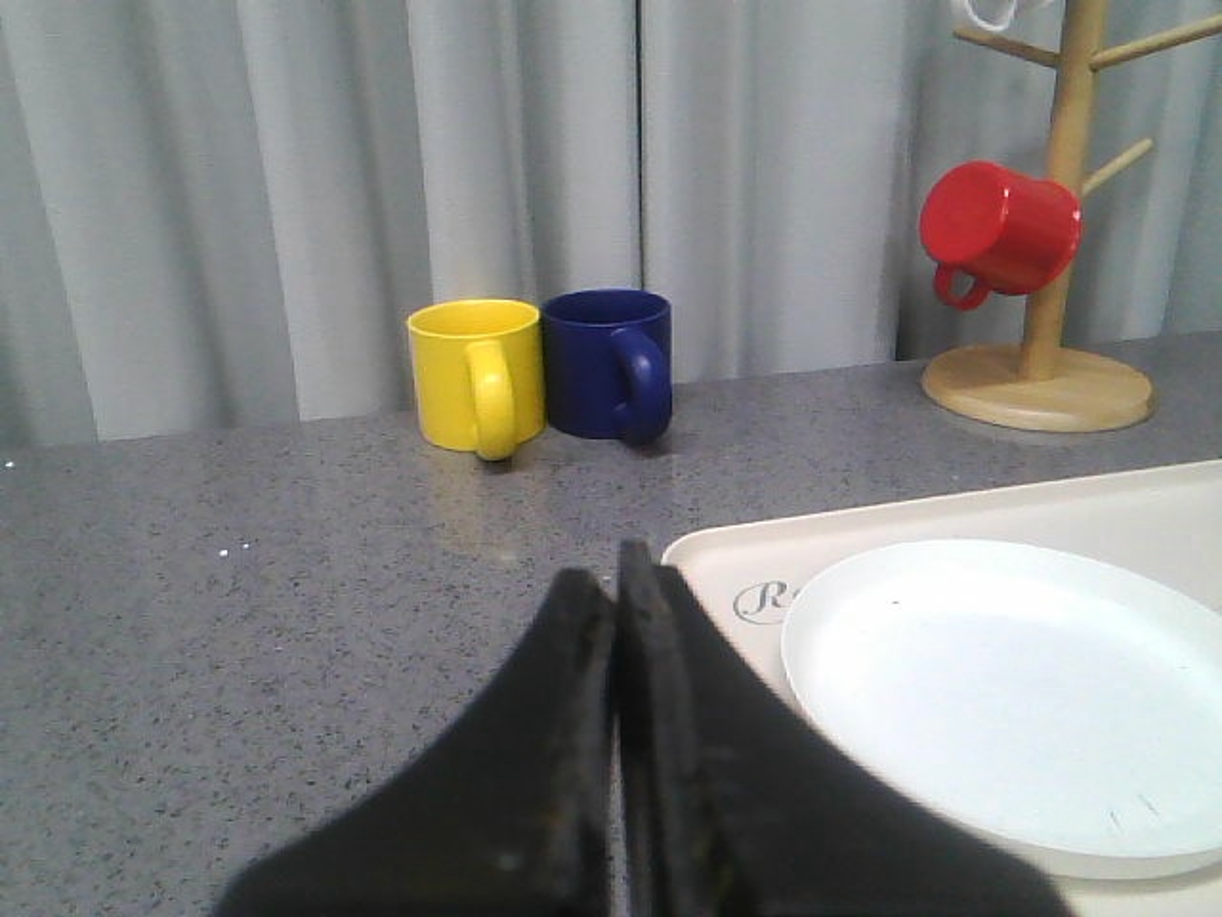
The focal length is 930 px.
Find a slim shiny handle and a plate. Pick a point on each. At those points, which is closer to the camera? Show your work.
Slim shiny handle: pixel (485, 354), depth: about 57.9 cm
Plate: pixel (1028, 688), depth: about 37.8 cm
Comparison: 37.8 < 57.9
Closer: plate
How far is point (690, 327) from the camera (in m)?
0.705
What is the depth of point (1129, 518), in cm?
49.9
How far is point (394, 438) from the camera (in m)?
0.643
